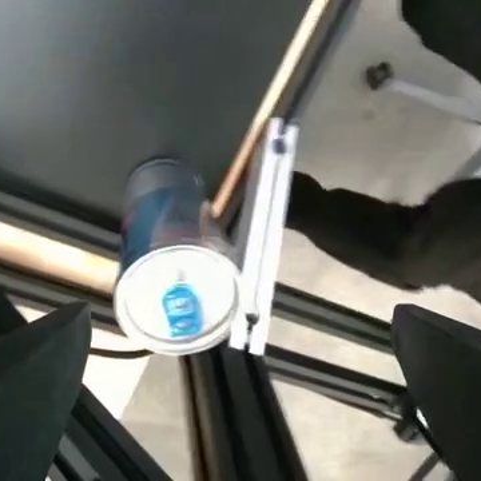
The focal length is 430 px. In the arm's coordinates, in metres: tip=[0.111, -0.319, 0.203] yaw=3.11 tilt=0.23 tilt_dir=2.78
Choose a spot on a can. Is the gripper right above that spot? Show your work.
Can: at (178, 278)
Going straight down, the gripper lands at: (165, 177)
Gap right in the image ≈ -0.006 m (measured in the arm's xy plane; from this camera angle, the point appears right of the landing spot)
Gap up in the image ≈ -0.020 m
Image right, in the arm's axes = (cos(yaw), sin(yaw)) = (cos(3.11), sin(3.11)) = (-1.000, 0.032)
Image up, in the arm's axes = (-sin(yaw), cos(yaw)) = (-0.032, -1.000)
Move = gap right × image right + gap up × image up = -0.006 × (-1.000, 0.032) + (-0.020) × (-0.032, -1.000) = (0.007, 0.020) m
Target = tip + move = (0.111, -0.319) + (0.007, 0.020) = (0.118, -0.299) m
Length of the move = √(0.007² + 0.020²) = 0.021 m
Lined up (within 0.02 m)? 0.021 ≥ 0.02, so no
